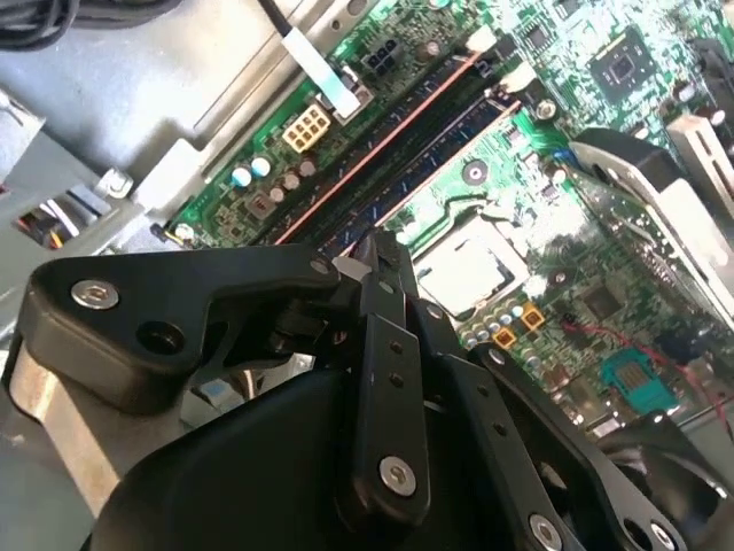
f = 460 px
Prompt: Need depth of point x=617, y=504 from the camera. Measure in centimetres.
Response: Approximately 8.0 cm.

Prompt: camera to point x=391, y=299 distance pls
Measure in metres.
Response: 0.113 m, roughly.

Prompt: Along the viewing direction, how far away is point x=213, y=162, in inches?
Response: I'd estimate 8.3 in.

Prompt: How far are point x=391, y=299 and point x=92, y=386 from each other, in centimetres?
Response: Straight line: 6.7 cm.

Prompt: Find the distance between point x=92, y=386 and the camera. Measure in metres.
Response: About 0.065 m.

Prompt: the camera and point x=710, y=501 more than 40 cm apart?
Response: no

